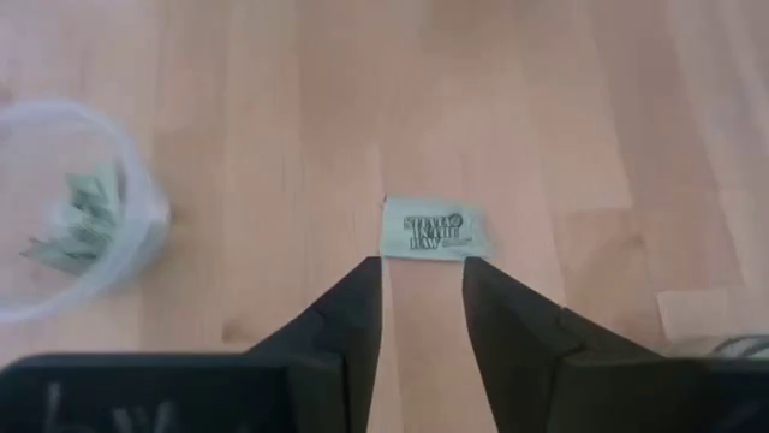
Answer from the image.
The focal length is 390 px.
Operator: To push the green-and-white Stevia sachet @ [430, 227] toward the pale green sachet @ [67, 253], should I put my hand on the left or right side of the green-and-white Stevia sachet @ [430, 227], as seen from the camera? Return JSON.
Robot: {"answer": "right"}
Operator: Suppose I rotate this shot 90° clockwise to make it portrait. Will the green-and-white Stevia sachet @ [430, 227] sit lower or higher in the frame than the pale green sachet @ [67, 253]? Return JSON.
Robot: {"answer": "lower"}
